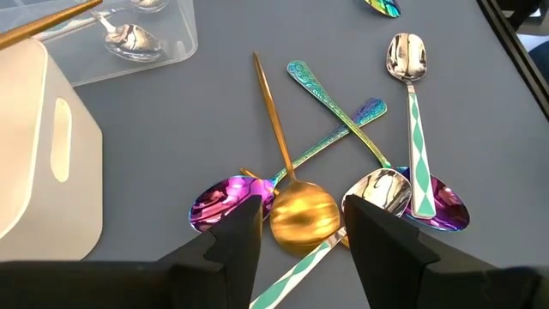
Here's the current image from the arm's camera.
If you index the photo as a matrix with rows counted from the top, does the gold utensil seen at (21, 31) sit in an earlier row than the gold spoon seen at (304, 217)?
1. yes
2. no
1.
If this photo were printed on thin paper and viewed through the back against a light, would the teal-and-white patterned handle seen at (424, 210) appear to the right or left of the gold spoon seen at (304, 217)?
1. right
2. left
2.
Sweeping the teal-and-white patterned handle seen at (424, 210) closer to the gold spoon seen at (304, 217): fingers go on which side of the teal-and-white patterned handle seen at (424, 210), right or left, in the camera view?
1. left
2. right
2.
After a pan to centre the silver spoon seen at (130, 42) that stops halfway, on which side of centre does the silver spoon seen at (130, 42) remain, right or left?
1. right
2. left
2.
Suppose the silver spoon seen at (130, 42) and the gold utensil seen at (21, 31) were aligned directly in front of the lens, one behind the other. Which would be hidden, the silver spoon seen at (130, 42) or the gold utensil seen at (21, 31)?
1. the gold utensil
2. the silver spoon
2.
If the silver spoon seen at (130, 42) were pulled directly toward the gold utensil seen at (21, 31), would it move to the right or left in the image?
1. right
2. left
2.
